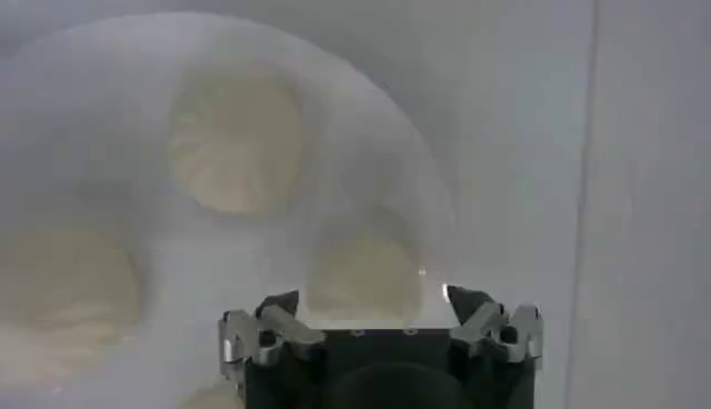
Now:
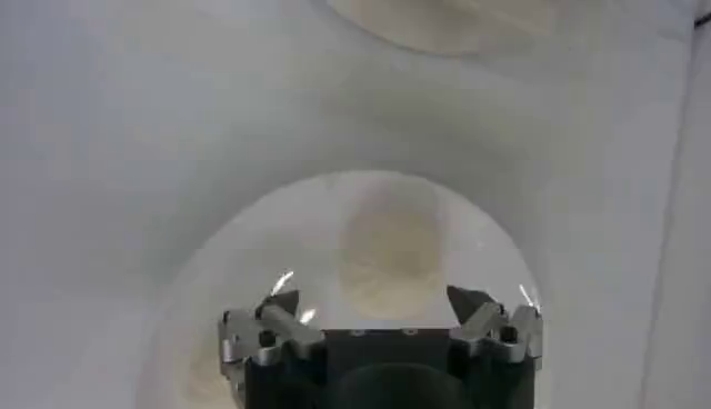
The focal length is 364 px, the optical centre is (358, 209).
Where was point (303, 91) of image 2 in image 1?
out of view
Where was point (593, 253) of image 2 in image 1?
[505, 131]
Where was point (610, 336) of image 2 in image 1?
[531, 225]
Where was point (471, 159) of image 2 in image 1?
[339, 14]
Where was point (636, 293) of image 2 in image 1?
[557, 176]
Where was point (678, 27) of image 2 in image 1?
out of view
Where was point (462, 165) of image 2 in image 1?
[328, 21]
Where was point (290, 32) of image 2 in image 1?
out of view
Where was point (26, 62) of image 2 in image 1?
out of view
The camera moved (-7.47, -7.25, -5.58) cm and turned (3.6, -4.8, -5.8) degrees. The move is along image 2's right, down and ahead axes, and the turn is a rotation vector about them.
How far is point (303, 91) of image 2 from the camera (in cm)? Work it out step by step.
Match in image 1: out of view, so can't triangulate
Depth by eye ≈ 27.1 cm
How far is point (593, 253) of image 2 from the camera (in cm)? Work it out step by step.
Match in image 1: (505, 131)
Lens distortion: small
Corrected for the turn = (505, 131) rotated by (-3.6, 4.8, 5.8) degrees = (546, 169)
Disparity in y = 169 − 253 = -84 px
Pixels from centre = 169 − 209 = -40 px
Depth = (focal length × move down − pixels from centre × move ahead) ÷ disparity = (364 × (-7.25) − (-40) × (-5.58)) ÷ (-84) = (-2639 − 223.2) ÷ (-84) = -2862.2 ÷ (-84) = 34.1 cm
